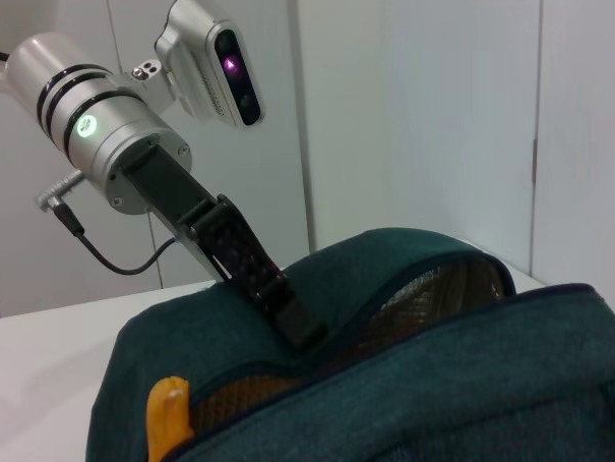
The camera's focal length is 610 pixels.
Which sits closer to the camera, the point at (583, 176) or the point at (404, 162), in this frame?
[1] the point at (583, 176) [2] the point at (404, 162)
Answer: 1
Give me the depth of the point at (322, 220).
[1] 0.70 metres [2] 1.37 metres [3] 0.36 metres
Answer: 2
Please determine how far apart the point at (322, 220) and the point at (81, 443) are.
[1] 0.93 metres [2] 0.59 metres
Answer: 1
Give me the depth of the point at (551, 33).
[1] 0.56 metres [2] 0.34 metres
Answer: 1
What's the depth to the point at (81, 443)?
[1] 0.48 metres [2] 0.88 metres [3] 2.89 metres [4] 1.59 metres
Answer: 1
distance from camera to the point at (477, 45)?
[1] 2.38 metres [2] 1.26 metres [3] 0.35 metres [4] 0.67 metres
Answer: 4
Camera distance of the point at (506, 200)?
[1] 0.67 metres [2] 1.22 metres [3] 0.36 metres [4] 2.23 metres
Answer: 1
